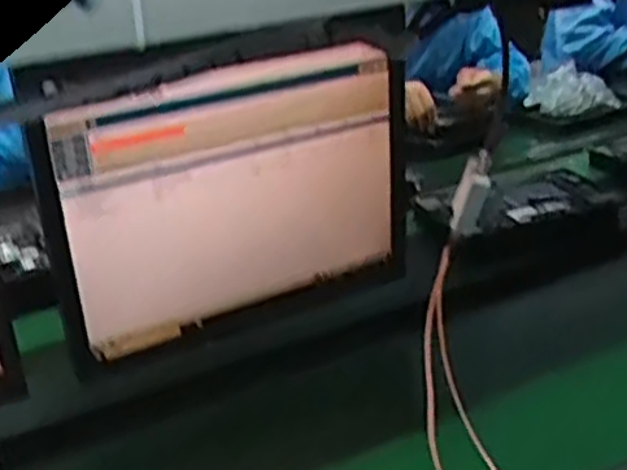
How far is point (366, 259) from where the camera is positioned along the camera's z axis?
911 mm

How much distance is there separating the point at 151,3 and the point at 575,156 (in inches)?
35.25

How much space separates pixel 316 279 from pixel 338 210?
0.075 meters

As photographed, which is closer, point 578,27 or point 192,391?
point 192,391

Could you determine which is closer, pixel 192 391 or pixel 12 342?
pixel 12 342

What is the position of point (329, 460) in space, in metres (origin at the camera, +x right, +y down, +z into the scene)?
(0.017, 0.243, 0.934)

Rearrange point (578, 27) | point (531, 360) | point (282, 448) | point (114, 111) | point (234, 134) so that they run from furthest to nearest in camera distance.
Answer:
point (578, 27), point (531, 360), point (282, 448), point (234, 134), point (114, 111)

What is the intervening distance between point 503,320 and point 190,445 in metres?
0.447

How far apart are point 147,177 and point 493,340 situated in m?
0.553

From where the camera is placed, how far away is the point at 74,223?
74.4 cm

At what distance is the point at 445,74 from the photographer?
149.0 cm

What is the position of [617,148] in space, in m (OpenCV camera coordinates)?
(0.466, -0.132, 1.316)

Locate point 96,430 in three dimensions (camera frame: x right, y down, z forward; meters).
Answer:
(-0.202, 0.182, 0.813)

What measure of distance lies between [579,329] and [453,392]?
454 mm

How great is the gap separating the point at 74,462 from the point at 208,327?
6.86 inches

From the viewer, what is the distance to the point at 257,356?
2.933 feet

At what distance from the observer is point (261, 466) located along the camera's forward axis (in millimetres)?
903

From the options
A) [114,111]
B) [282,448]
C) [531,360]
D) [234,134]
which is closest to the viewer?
[114,111]

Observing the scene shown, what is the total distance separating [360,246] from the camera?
2.965ft

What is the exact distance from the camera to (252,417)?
89.9cm

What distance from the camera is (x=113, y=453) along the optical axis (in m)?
0.821

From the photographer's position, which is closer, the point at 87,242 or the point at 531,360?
the point at 87,242

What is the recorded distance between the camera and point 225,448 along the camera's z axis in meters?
0.884
